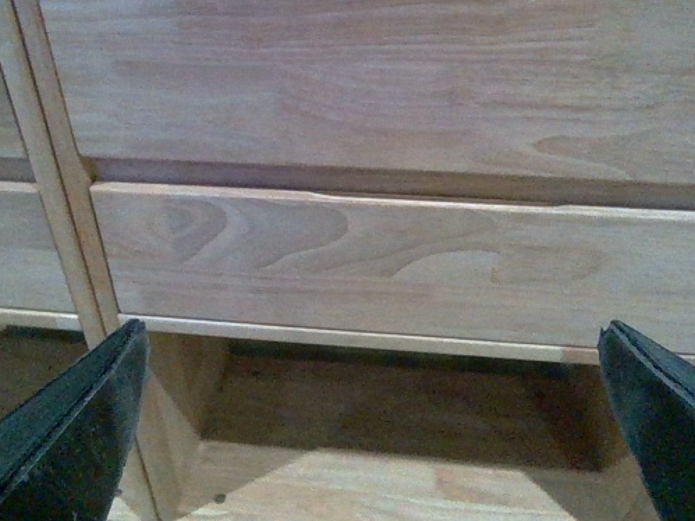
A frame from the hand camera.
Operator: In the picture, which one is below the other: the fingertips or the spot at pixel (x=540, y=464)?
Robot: the spot at pixel (x=540, y=464)
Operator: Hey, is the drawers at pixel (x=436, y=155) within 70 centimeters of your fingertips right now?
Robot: yes
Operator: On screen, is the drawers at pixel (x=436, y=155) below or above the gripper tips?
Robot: above
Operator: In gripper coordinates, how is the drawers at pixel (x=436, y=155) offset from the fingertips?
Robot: 7.2 centimeters right, then 9.2 centimeters down, then 29.1 centimeters forward
